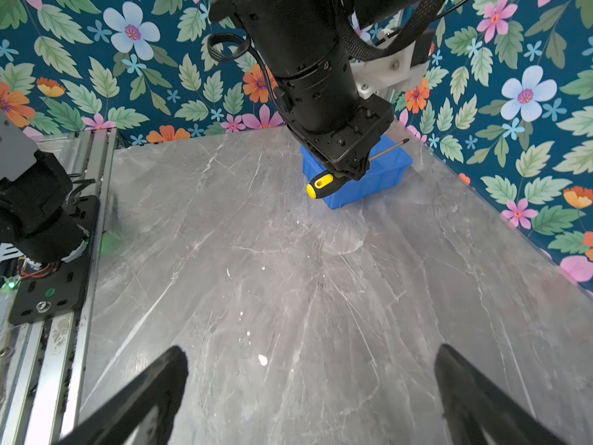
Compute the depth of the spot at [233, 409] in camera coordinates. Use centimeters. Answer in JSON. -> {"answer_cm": 28.1}
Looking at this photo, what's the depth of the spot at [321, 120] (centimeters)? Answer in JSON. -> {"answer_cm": 19.4}
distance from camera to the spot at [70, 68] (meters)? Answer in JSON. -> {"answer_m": 0.489}
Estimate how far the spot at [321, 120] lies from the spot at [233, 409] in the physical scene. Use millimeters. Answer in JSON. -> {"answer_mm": 294}
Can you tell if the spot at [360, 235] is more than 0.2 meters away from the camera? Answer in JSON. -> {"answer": true}
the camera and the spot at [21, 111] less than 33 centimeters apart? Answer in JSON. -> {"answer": false}
